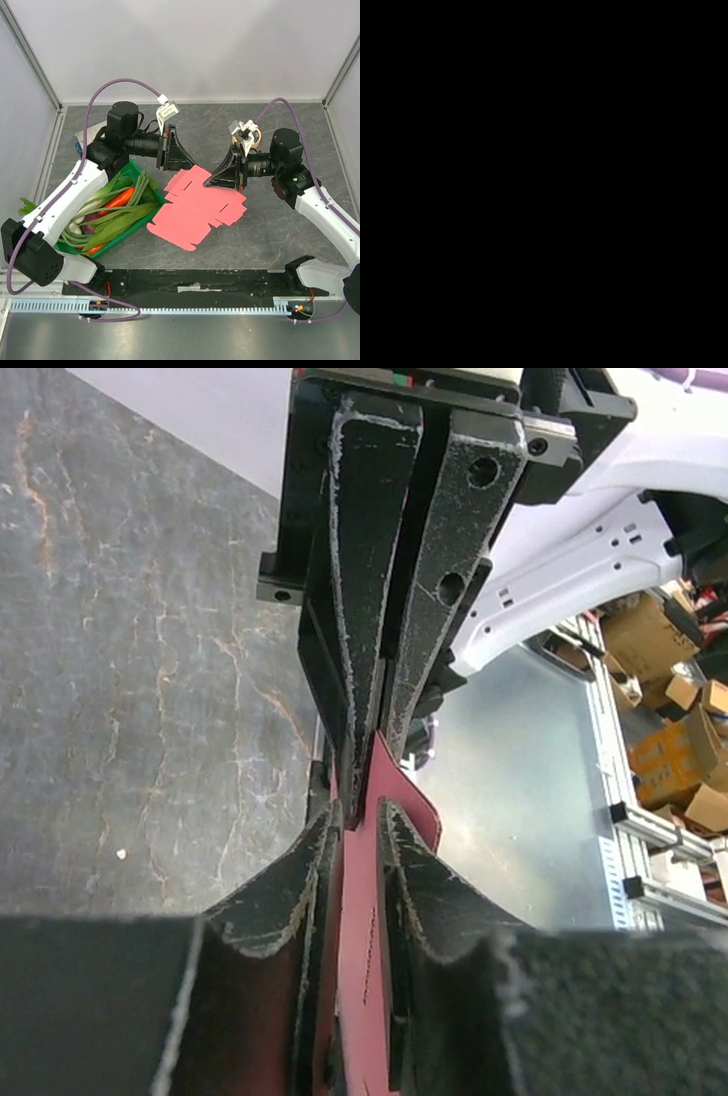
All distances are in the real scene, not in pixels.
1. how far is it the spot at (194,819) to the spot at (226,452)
~443 millimeters.
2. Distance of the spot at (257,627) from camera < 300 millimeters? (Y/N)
N.
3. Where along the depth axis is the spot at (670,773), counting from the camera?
~2400 millimeters.
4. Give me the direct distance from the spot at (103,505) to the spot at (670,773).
~2402 millimeters.
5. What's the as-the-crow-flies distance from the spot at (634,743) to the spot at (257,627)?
~2570 millimeters.
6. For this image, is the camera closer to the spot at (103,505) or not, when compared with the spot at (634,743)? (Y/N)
Y.
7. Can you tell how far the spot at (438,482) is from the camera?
~155 millimeters.
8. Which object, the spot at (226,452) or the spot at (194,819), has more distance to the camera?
The spot at (226,452).
